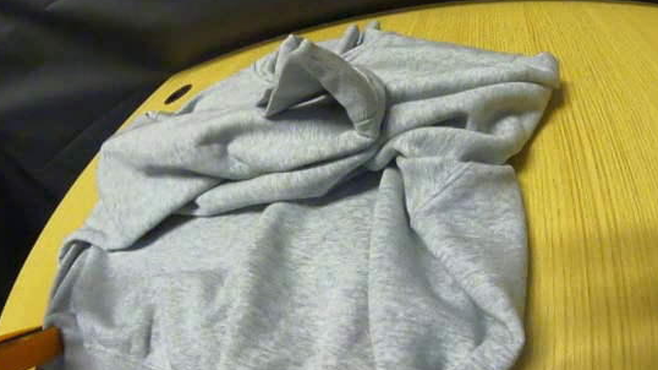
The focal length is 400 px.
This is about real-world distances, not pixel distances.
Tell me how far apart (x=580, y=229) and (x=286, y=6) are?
564mm

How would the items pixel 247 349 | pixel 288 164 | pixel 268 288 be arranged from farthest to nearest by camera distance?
1. pixel 288 164
2. pixel 268 288
3. pixel 247 349

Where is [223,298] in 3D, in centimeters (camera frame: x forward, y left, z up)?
(22.0, 6.5, -7.2)

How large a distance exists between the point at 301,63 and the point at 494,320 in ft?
0.574

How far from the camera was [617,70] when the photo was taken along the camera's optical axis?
0.284 m

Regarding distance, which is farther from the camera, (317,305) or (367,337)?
(317,305)

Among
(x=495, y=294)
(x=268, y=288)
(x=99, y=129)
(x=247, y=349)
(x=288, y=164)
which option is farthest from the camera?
(x=99, y=129)

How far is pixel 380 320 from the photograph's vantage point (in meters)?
0.158

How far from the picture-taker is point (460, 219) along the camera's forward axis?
196 mm

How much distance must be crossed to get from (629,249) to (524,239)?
63 millimetres

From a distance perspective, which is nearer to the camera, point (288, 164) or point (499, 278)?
point (499, 278)

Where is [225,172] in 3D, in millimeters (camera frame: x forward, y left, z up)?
(273, 73, 13)

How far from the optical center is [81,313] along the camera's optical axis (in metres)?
0.247

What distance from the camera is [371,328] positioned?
0.520 feet

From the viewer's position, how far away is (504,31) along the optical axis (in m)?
0.399

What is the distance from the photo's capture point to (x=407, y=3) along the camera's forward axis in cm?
52.2

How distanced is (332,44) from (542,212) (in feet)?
1.166

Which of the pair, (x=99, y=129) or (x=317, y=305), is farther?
(x=99, y=129)

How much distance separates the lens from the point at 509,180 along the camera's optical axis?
212 mm

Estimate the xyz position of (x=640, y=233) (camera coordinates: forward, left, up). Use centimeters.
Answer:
(16.7, -17.0, -2.2)

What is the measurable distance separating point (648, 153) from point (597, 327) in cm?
15.3

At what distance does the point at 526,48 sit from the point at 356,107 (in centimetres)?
25.4

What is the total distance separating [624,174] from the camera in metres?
0.200
